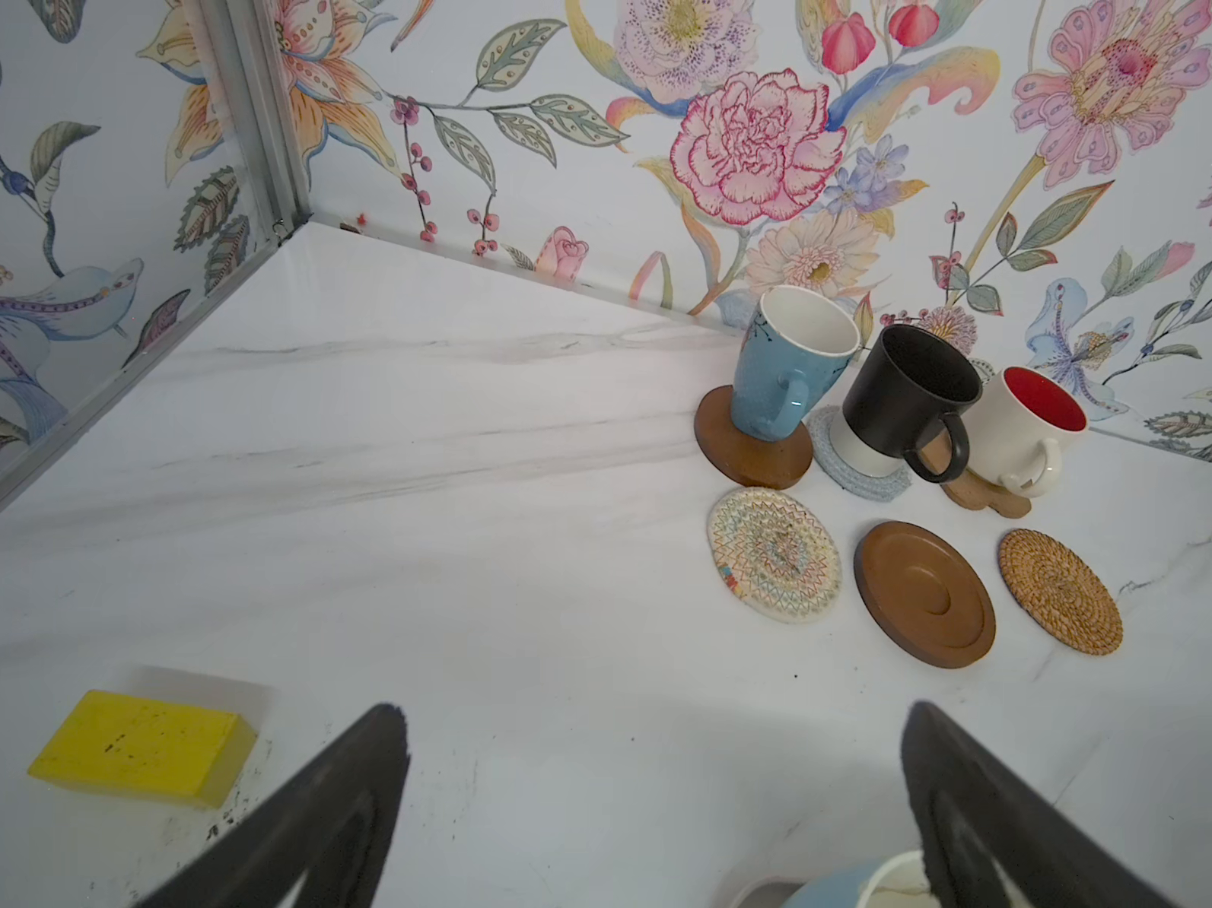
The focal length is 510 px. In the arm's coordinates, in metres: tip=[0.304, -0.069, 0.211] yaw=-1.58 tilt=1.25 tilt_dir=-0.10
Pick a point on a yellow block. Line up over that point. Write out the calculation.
Yellow block: at (147, 749)
Where the gripper would land: (544, 876)
Error right in the image ~ -0.166 m
Error up in the image ~ 0.030 m
Image right, in the arm's axes = (cos(yaw), sin(yaw)) = (cos(-1.58), sin(-1.58)) = (-0.009, -1.000)
Image up, in the arm's axes = (-sin(yaw), cos(yaw)) = (1.000, -0.009)
Move = error right * image right + error up * image up = -0.166 * (-0.009, -1.000) + 0.030 * (1.000, -0.009) = (0.031, 0.166) m
Goal = tip + move = (0.304, -0.069) + (0.031, 0.166) = (0.335, 0.097) m
Distance to move = sqrt(0.031**2 + 0.166**2) = 0.169 m
Lined up before moving (within 0.02 m)? 0.169 >= 0.02, so no
